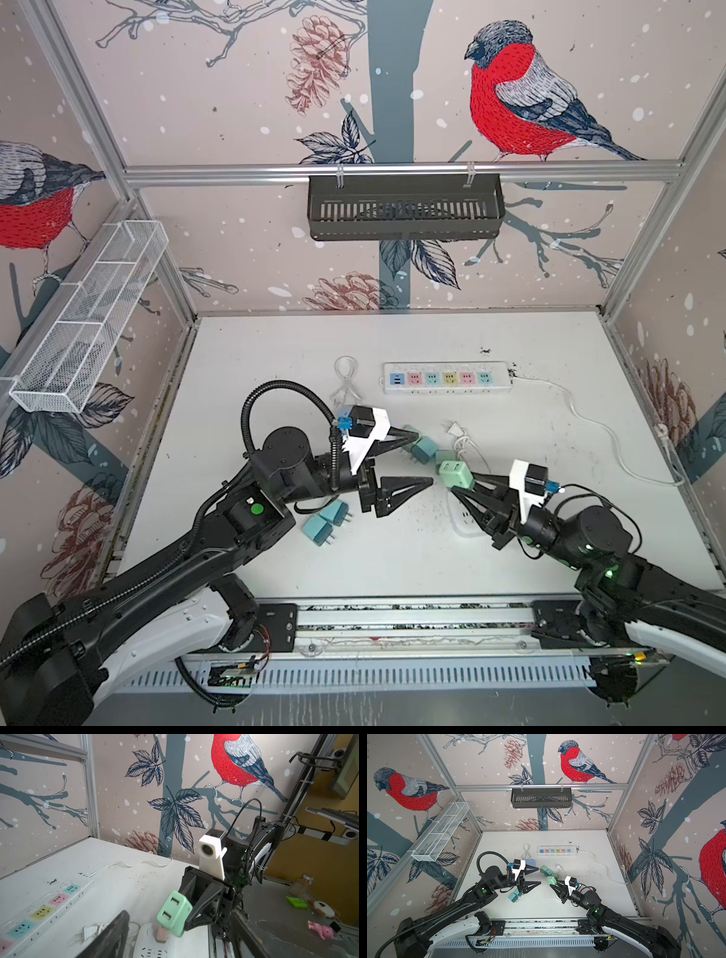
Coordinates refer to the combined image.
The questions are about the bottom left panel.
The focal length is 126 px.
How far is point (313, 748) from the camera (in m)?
0.477
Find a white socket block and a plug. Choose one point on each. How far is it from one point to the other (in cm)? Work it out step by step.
White socket block: pixel (155, 945), depth: about 31.7 cm
Plug: pixel (174, 913), depth: about 15.0 cm
Difference in the image plane: about 17.1 cm
Depth difference = 31.7 - 15.0 = 16.7 cm
Straight-line distance = sqrt(difference in the image plane^2 + depth difference^2) = sqrt(17.1^2 + 16.7^2) = 23.9 cm
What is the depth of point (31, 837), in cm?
51.4
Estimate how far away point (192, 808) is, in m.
0.643
